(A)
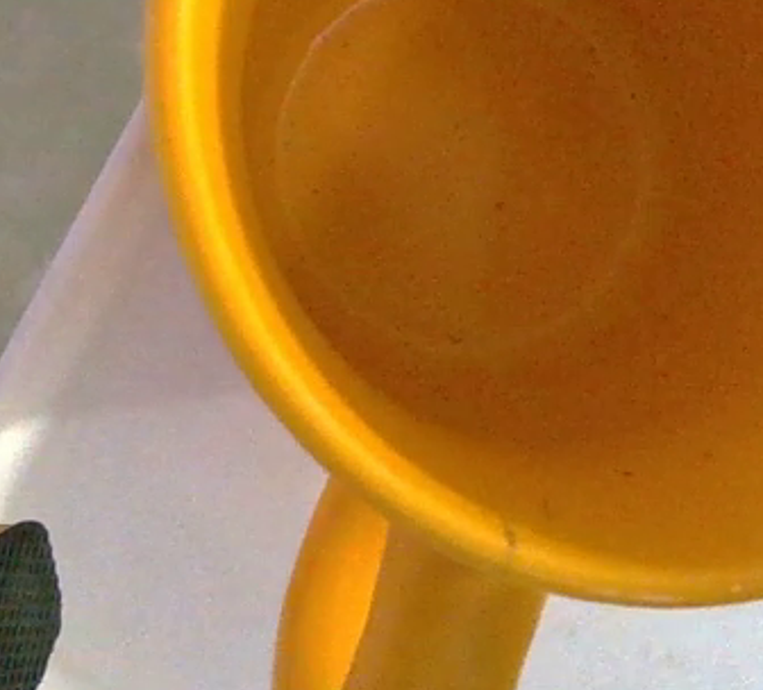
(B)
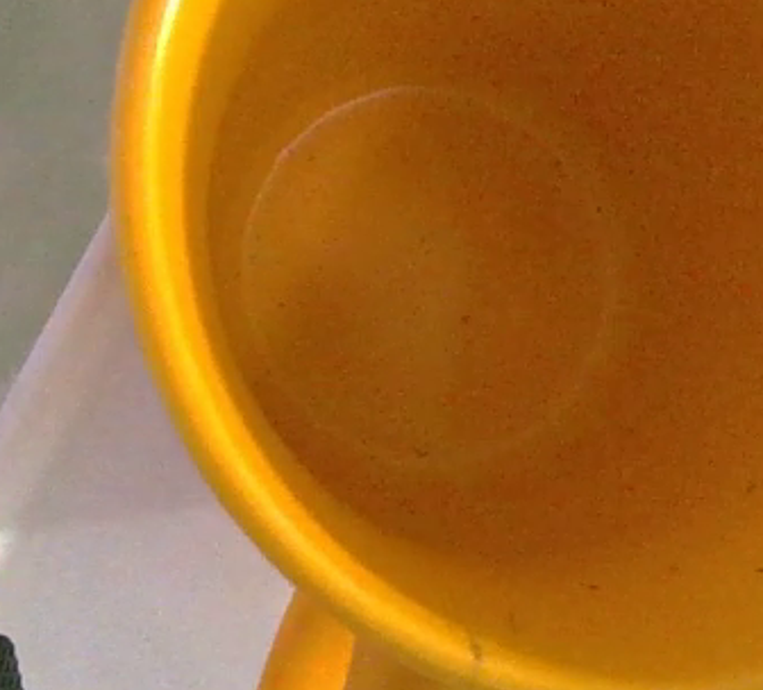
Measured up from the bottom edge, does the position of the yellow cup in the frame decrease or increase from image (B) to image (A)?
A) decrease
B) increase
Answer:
B)
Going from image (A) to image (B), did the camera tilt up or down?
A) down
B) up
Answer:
B)
